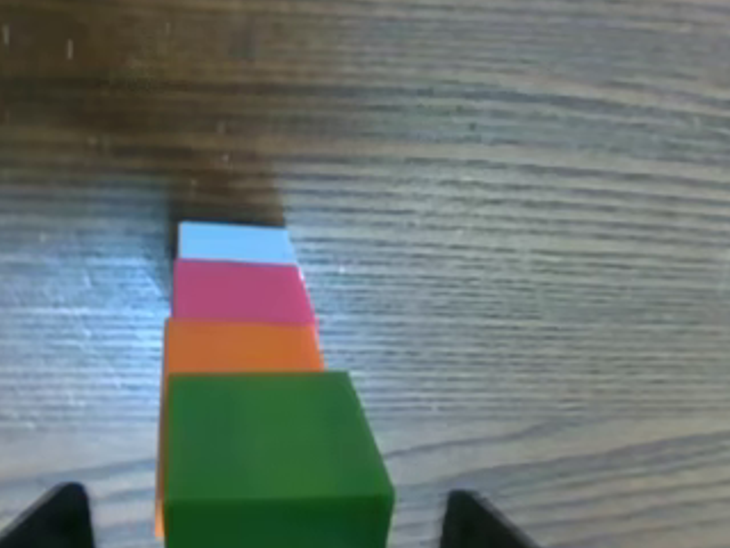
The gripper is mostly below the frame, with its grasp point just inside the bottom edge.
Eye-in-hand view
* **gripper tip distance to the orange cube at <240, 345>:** 1.2in.
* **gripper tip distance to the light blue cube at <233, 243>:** 3.1in.
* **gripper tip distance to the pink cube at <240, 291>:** 2.1in.
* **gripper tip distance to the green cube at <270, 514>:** 0.7in.
